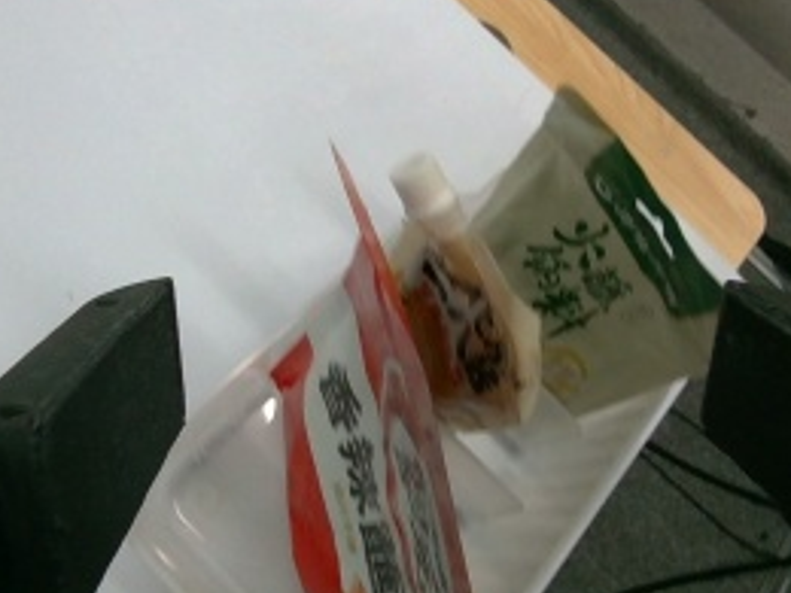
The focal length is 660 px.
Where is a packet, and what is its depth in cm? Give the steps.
Position in the image: (576, 229)
Edges: (513, 161), (664, 382)
Span in the image = √((664 - 513)² + (382 - 161)²) = 268 px
True span ≈ 12.0 cm
Distance from the camera = focal length × true span / span in the image = 660 × 12.0 / 268 = 29.6 cm
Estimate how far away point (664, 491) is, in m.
1.075
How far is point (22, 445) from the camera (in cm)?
6.2
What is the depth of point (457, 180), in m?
0.418
